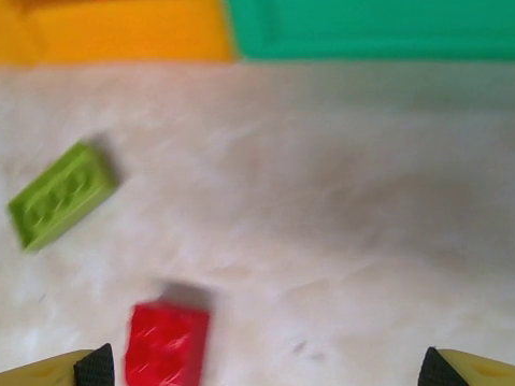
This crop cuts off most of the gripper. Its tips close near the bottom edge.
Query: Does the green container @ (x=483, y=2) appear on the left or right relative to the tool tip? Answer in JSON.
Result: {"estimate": "right"}
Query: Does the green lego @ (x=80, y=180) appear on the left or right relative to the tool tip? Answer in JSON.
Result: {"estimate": "left"}
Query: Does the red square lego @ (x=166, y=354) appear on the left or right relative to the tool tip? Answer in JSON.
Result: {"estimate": "left"}
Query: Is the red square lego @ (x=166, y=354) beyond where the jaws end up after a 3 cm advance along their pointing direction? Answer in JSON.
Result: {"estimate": true}
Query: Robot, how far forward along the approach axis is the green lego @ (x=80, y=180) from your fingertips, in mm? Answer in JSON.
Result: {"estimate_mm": 142}
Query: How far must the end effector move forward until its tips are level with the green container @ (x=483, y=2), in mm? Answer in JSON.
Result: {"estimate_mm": 74}
